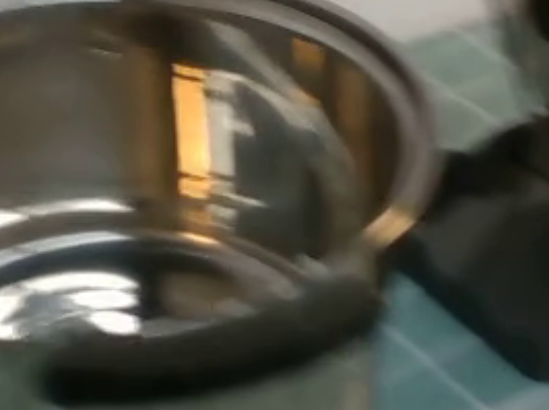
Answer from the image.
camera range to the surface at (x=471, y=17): 73 centimeters
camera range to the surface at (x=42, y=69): 51 centimeters
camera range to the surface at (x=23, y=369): 33 centimeters
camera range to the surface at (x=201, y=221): 54 centimeters
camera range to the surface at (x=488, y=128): 69 centimeters
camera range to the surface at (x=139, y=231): 55 centimeters
